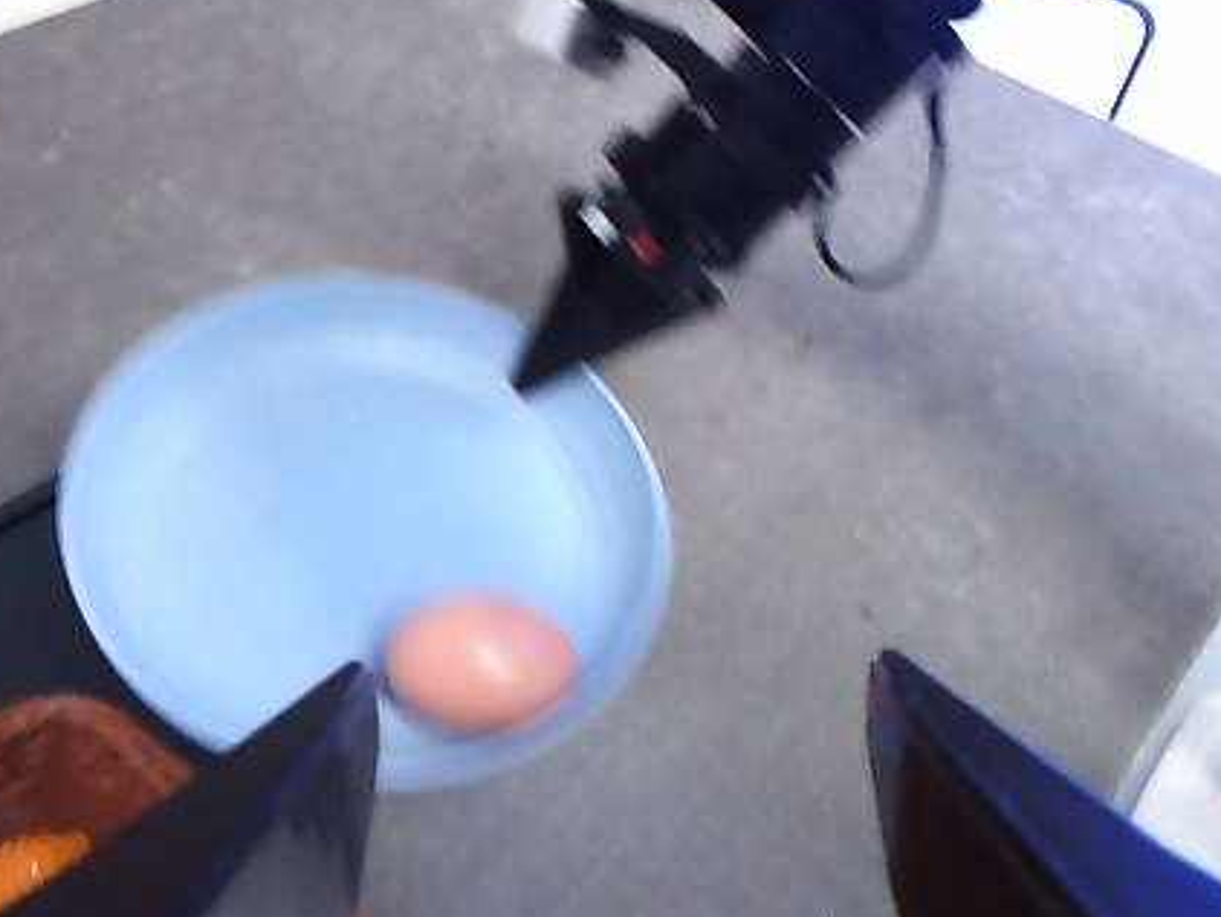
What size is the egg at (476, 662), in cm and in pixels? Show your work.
Actual size ≈ 6.9 cm
Edges: (386, 662), (577, 662)
Size in the image = 577 − 386 = 191 px
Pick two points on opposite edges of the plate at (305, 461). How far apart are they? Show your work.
Actual size ≈ 22.4 cm
Edges: (67, 456), (665, 595)
Size in the image = √((665 − 67)² + (595 − 456)²) = 614 px
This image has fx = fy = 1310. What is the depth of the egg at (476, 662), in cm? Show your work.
Depth = focal length × actual size ÷ size in the image = 1310 × 6.9 ÷ 191 = 47.3 cm
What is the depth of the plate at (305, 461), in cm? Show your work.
Depth = focal length × actual size ÷ size in the image = 1310 × 22.4 ÷ 614 = 47.8 cm
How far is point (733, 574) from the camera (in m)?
0.621
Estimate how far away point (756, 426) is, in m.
0.696
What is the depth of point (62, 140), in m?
0.786
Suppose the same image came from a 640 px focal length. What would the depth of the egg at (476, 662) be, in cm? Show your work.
Depth = focal length × actual size ÷ size in the image = 640 × 6.9 ÷ 191 = 23.1 cm
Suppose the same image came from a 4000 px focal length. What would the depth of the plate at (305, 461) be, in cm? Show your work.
Depth = focal length × actual size ÷ size in the image = 4000 × 22.4 ÷ 614 = 145.9 cm
